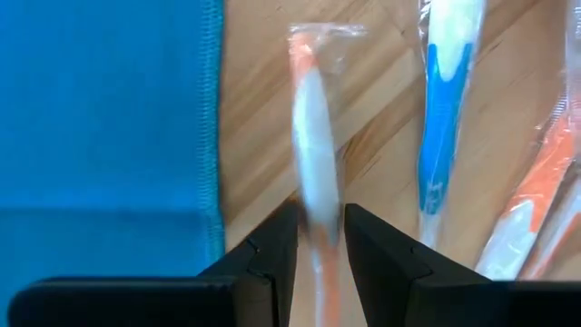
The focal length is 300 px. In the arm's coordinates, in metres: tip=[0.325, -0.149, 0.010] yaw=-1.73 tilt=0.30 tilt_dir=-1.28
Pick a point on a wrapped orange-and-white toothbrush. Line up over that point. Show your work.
Wrapped orange-and-white toothbrush: pixel (312, 155)
Going straight down, the gripper lands at: (319, 217)
Gap right in the picture ≈ -0.005 m
Gap up in the picture ≈ 0.025 m
Picture right, in the arm's axes = (cos(yaw), sin(yaw)) = (cos(-1.73), sin(-1.73)) = (-0.159, -0.987)
Picture up, in the arm's axes = (-sin(yaw), cos(yaw)) = (0.987, -0.159)
Move = gap right · picture right + gap up · picture up = -0.005 · (-0.159, -0.987) + 0.025 · (0.987, -0.159) = (0.025, 0.001) m
Goal = tip + move = (0.325, -0.149) + (0.025, 0.001) = (0.350, -0.148) m
Distance to move = √(0.025² + 0.001²) = 0.025 m
Lined up to begin with (within 0.02 m)? 0.025 ≥ 0.02, so no
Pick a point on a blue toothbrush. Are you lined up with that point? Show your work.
Blue toothbrush: pixel (444, 118)
Going straight down, the gripper lands at: (319, 217)
Gap right in the picture ≈ 0.040 m
Gap up in the picture ≈ 0.037 m
Picture right, in the arm's axes = (cos(yaw), sin(yaw)) = (cos(-1.73), sin(-1.73)) = (-0.159, -0.987)
Picture up, in the arm's axes = (-sin(yaw), cos(yaw)) = (0.987, -0.159)
Move = gap right · picture right + gap up · picture up = 0.040 · (-0.159, -0.987) + 0.037 · (0.987, -0.159) = (0.030, -0.045) m
Goal = tip + move = (0.325, -0.149) + (0.030, -0.045) = (0.355, -0.194) m
Distance to move = √(0.030² + (-0.045)²) = 0.054 m
Lined up (within 0.02 m)? 0.054 ≥ 0.02, so no
